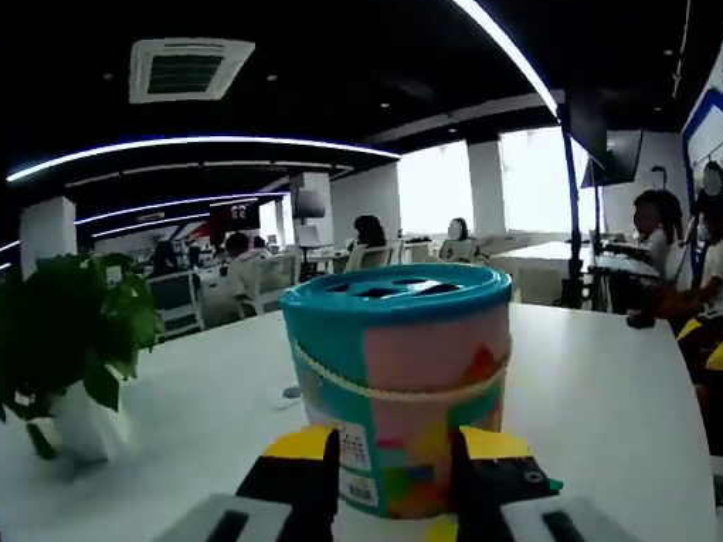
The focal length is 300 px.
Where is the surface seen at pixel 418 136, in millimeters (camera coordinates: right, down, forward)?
(1026, -2554, 5175)

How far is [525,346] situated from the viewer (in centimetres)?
51.7

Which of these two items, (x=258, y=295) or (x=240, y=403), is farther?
(x=258, y=295)

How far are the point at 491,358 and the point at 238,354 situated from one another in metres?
0.624

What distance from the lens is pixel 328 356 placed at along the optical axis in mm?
187

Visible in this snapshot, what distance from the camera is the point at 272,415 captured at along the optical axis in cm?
39.3

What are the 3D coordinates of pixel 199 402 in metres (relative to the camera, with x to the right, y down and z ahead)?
(-0.292, 0.220, 0.432)

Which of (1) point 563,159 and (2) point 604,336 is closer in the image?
(2) point 604,336

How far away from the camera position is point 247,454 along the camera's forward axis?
300mm

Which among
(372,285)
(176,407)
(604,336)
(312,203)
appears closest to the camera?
(372,285)

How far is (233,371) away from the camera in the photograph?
0.560m

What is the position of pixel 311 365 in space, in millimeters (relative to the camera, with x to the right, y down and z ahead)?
(-35, 64, 195)

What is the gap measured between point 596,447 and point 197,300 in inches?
109.35

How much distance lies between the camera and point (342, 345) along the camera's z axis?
17.9 centimetres

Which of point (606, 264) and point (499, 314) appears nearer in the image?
point (499, 314)

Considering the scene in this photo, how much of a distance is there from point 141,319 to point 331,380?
30.5cm

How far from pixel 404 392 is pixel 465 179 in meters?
5.284

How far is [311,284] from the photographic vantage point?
0.959 ft

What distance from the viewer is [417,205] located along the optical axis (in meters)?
5.567

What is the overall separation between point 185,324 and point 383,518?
257.1 cm

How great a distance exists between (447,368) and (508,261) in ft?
7.332

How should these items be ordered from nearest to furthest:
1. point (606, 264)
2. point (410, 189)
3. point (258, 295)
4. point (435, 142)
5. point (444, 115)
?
point (606, 264)
point (258, 295)
point (444, 115)
point (435, 142)
point (410, 189)

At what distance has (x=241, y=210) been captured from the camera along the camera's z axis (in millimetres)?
3186
